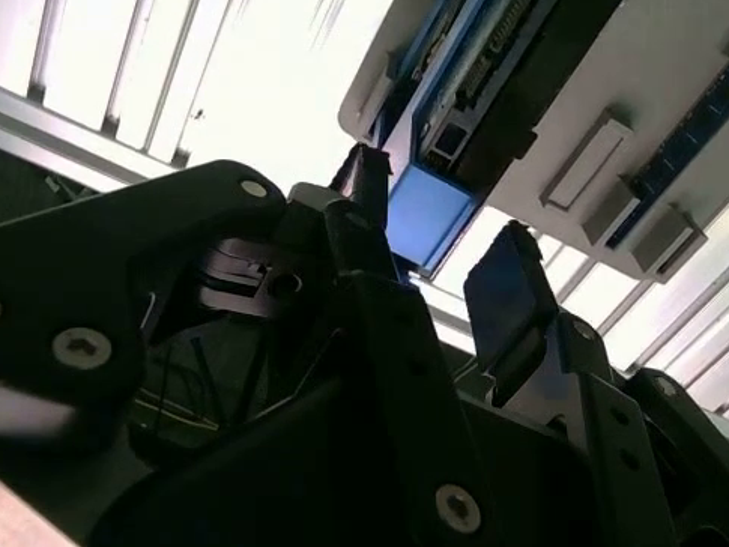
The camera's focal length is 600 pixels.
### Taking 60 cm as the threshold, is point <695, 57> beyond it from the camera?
No.

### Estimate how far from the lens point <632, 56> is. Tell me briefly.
Around 27.7 cm.

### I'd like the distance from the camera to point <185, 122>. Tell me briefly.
Somewhere near 32.6 cm.

